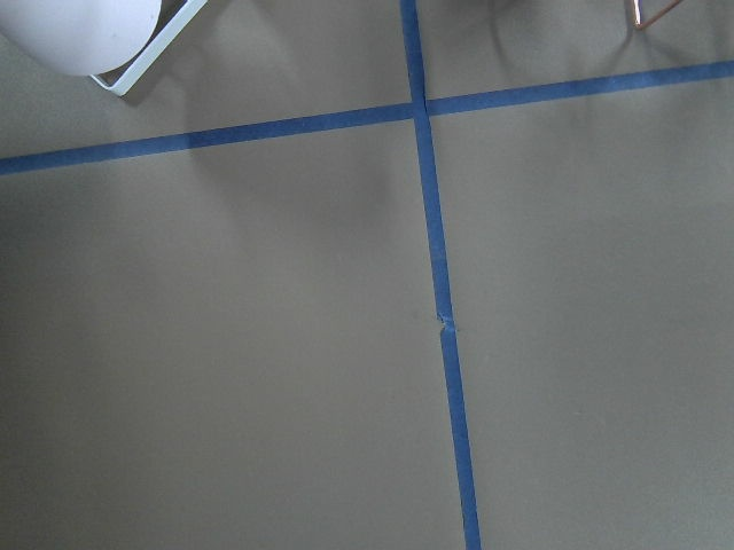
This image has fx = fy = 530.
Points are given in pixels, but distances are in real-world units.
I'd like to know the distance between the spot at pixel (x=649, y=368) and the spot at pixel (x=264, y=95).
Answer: 29.9 cm
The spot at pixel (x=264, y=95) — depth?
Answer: 33.2 cm
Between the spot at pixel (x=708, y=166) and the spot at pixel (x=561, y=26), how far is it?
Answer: 12.6 cm
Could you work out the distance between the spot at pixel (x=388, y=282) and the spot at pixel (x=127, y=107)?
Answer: 19.7 cm
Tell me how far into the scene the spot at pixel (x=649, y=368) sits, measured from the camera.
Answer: 34.1 cm
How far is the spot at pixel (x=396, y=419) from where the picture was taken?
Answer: 34.5 cm
